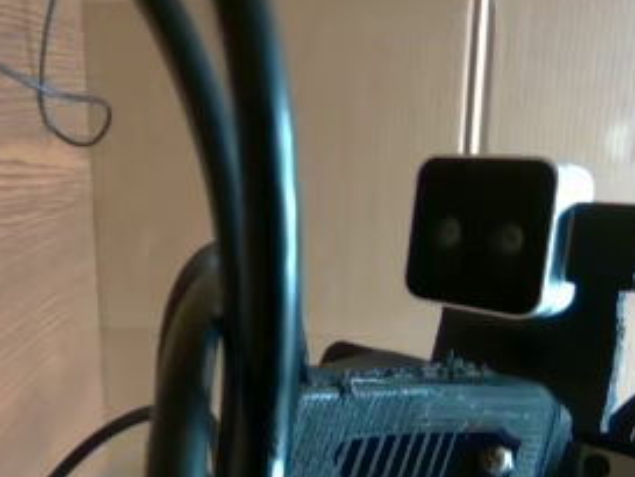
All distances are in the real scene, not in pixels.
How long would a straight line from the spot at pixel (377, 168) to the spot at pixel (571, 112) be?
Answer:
205 mm
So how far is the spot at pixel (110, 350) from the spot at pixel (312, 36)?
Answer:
443 mm
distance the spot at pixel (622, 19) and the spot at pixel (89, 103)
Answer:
565 mm
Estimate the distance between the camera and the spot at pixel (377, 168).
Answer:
862 mm
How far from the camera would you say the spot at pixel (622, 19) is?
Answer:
815 mm
